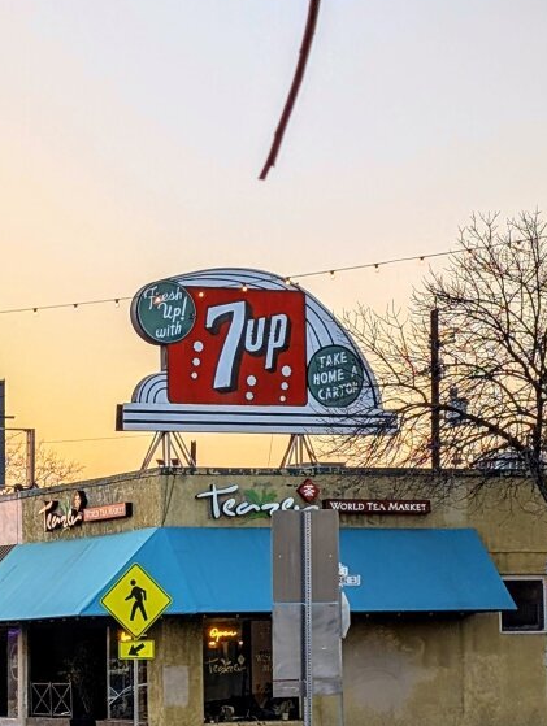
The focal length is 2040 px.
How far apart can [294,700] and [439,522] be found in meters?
4.57

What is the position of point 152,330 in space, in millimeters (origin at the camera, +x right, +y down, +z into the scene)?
(-2374, -637, 39922)

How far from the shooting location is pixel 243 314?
40495 mm

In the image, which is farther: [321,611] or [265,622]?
[265,622]

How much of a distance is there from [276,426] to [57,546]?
5.61m

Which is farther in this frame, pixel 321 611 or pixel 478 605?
pixel 478 605

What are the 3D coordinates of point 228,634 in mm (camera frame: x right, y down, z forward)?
(-866, 5159, 38658)

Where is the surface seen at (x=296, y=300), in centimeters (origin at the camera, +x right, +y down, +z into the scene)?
(47, -125, 4093)

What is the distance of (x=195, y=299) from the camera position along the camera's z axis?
40222 millimetres

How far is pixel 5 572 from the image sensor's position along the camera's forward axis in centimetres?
4351

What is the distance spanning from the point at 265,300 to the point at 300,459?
3.40m

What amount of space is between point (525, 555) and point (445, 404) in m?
4.70

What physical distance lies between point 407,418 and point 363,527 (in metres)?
2.31

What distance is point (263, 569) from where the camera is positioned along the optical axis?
38.1m

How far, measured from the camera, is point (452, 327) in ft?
127

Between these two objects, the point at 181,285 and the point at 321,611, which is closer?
the point at 321,611

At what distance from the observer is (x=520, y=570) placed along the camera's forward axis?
134ft

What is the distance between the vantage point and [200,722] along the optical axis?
125 ft

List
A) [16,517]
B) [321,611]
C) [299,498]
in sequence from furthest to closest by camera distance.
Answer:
[16,517], [299,498], [321,611]

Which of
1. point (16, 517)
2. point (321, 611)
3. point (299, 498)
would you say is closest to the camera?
point (321, 611)

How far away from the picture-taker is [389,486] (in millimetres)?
40041

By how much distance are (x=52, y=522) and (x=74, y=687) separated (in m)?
3.61

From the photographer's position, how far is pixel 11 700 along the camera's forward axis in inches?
1751
